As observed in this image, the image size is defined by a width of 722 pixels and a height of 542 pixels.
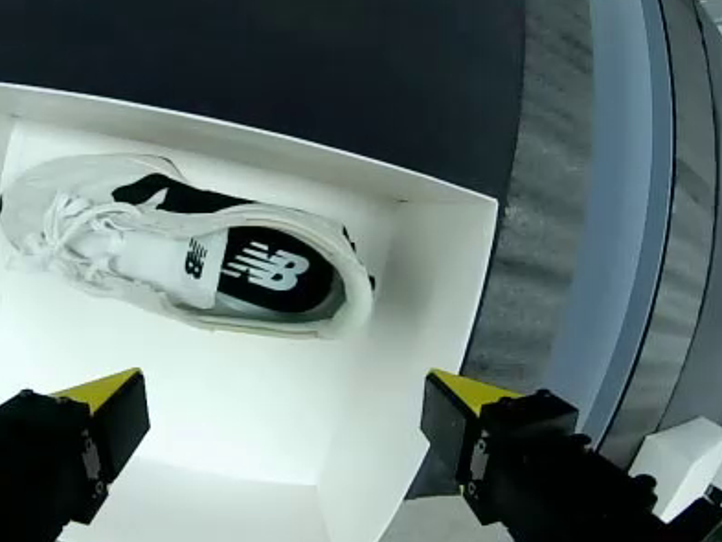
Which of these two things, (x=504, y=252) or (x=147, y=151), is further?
(x=504, y=252)

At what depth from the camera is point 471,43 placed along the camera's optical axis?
0.335 metres

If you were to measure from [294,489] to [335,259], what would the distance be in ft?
0.862

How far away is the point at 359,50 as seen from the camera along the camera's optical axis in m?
0.306

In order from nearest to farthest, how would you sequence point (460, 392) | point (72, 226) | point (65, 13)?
point (460, 392) < point (72, 226) < point (65, 13)

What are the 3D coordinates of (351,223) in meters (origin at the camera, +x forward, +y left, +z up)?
(0.324, 0.007, 0.040)

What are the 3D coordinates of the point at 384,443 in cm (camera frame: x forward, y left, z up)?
(26.6, -2.2, -12.6)

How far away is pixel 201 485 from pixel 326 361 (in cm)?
17.5

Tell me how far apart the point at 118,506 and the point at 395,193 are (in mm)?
349

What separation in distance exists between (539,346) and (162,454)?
0.421m

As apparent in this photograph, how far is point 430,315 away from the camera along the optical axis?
0.820 feet

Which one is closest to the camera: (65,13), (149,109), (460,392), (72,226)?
(460,392)

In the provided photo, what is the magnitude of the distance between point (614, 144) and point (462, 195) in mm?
408

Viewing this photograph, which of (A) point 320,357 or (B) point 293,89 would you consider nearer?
(B) point 293,89

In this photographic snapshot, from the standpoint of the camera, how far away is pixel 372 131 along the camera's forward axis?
0.320 metres

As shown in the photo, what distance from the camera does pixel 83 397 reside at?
0.072 meters

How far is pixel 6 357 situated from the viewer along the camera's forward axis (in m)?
0.256

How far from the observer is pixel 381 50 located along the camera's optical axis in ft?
1.021

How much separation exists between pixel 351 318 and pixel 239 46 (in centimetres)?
24.1

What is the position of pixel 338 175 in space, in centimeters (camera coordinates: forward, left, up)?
(25.0, 1.4, 6.3)

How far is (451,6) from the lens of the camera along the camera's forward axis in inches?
12.72

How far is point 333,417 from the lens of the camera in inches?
13.89

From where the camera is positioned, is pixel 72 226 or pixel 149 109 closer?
pixel 149 109
